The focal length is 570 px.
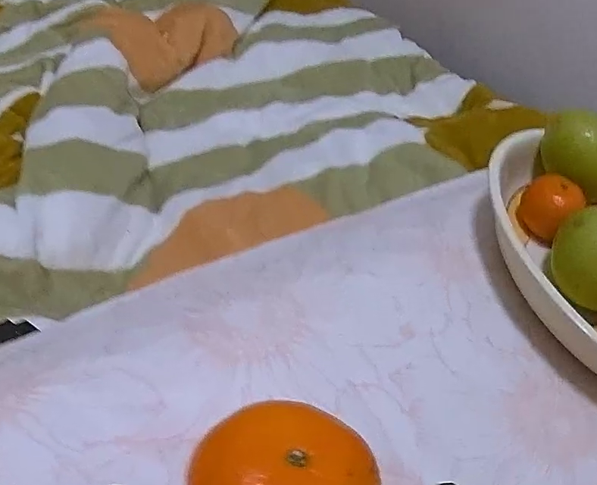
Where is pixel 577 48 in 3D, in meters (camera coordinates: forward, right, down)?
(0.795, 0.439, -0.333)

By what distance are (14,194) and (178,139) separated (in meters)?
0.223

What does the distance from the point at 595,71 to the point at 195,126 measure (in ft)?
2.011

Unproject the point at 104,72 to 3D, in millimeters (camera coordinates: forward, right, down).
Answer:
(615, -220, -207)

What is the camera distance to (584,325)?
0.210m

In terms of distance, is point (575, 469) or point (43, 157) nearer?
point (575, 469)

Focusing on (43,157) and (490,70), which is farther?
(490,70)

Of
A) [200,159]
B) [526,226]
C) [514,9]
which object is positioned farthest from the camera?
[514,9]

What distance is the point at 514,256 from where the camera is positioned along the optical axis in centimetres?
23.9

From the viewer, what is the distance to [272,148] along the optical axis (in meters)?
0.616

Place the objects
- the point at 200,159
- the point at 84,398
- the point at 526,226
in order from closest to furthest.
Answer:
the point at 84,398
the point at 526,226
the point at 200,159

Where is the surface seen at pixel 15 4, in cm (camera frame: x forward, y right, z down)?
(81.4, -46.1, -42.7)

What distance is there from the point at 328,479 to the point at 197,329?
0.317ft

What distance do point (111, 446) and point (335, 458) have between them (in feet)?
0.267

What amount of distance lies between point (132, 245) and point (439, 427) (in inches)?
13.96

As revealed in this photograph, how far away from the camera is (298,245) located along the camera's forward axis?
0.947 feet

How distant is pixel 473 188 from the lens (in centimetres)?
33.5

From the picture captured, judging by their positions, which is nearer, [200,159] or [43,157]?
[43,157]

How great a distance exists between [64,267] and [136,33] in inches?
16.08

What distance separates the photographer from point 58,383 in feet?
0.627

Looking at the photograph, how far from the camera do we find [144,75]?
2.212ft

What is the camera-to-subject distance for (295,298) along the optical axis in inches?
9.43

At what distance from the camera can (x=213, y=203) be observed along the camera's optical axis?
1.667 ft
